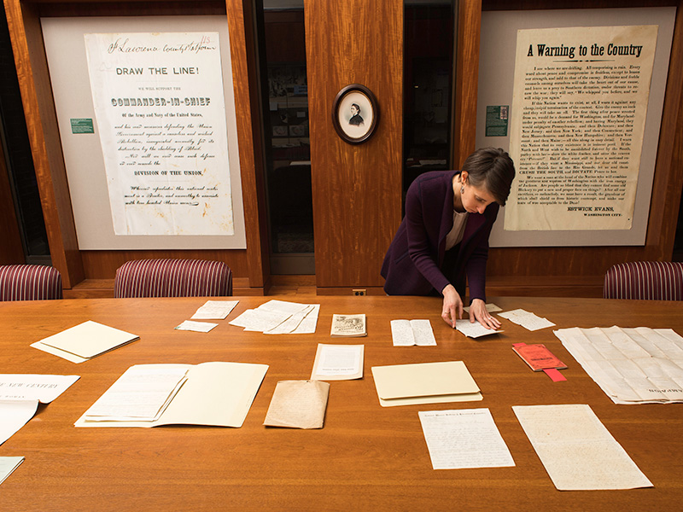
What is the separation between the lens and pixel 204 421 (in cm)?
115

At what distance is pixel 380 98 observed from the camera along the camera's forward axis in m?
3.25

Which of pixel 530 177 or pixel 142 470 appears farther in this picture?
pixel 530 177

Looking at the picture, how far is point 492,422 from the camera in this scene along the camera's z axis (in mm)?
1106

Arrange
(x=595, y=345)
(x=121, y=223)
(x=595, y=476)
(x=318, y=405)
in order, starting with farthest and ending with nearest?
(x=121, y=223), (x=595, y=345), (x=318, y=405), (x=595, y=476)

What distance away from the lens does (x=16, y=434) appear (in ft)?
3.78

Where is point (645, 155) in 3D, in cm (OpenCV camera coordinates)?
(228, -75, 327)

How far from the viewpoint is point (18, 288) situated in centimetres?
209

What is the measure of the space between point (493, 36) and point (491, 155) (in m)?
2.04

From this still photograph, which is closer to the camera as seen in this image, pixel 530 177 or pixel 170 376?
pixel 170 376

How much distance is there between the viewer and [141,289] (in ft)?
6.97

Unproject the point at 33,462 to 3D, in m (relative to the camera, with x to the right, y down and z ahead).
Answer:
(-0.68, 0.46, 1.06)

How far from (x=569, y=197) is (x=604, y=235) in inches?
17.0

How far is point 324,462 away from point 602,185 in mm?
3264

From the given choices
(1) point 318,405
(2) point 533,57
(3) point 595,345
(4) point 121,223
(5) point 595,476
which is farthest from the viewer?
(4) point 121,223

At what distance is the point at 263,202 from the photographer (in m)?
3.82

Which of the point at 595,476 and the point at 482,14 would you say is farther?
the point at 482,14

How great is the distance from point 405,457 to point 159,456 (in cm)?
55

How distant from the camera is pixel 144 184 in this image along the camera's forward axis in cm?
375

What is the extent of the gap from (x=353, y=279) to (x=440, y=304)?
1820 millimetres

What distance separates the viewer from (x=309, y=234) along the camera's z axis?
4.17m

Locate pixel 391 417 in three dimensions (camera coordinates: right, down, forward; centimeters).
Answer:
(13, 41, 115)

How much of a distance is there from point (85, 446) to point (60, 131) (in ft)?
10.9
